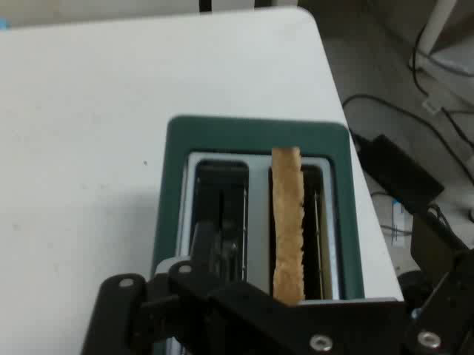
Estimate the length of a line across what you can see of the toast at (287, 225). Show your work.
Real span ≈ 1.4 cm
Opposite edges: (275, 226), (302, 225)
Span in the image = √((302 − 275)² + (226 − 225)²) = 27 px
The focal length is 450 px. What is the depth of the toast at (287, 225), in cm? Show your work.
Distance from the camera = focal length × real span / span in the image = 450 × 1.4 / 27 = 23.3 cm
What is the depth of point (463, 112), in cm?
129.9
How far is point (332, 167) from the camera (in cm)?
29.7
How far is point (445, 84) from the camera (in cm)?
133.6
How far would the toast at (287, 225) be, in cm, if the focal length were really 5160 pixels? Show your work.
Distance from the camera = focal length × real span / span in the image = 5160 × 1.4 / 27 = 267.6 cm
